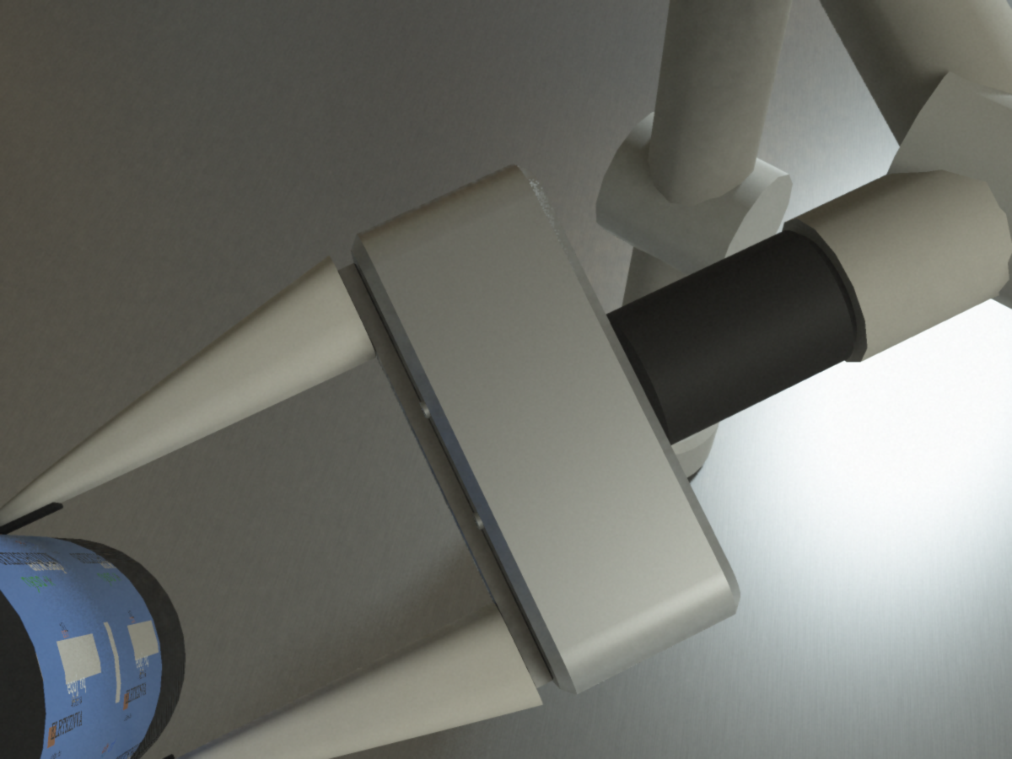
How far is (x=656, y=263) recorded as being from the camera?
1.985 feet

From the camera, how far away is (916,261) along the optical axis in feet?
1.200

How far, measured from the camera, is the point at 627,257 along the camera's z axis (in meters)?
0.824

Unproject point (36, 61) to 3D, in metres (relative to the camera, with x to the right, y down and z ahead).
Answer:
(-0.334, -0.226, 0.916)

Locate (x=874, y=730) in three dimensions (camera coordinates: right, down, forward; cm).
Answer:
(17.7, 16.9, 61.9)

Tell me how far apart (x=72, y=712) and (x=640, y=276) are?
0.401 m

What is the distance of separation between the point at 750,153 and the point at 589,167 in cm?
33.4

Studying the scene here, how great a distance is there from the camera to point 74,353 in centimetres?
74.0

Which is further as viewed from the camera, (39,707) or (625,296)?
(625,296)

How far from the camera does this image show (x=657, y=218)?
58.0 cm

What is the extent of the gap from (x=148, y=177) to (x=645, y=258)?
15.27 inches

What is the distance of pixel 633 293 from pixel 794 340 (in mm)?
268

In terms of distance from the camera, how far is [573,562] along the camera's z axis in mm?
348

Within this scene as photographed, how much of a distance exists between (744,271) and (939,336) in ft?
1.545

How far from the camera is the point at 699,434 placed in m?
0.688

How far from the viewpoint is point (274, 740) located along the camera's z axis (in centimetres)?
35.1

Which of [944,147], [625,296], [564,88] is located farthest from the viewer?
[564,88]

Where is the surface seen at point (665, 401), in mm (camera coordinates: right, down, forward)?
(45, 6, 360)

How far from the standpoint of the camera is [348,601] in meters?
0.646

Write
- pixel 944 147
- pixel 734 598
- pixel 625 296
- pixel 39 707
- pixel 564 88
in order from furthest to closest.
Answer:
pixel 564 88 > pixel 625 296 > pixel 944 147 > pixel 734 598 > pixel 39 707

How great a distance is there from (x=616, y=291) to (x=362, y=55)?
0.955 ft

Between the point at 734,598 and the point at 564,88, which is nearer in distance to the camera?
the point at 734,598

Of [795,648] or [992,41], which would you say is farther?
[795,648]
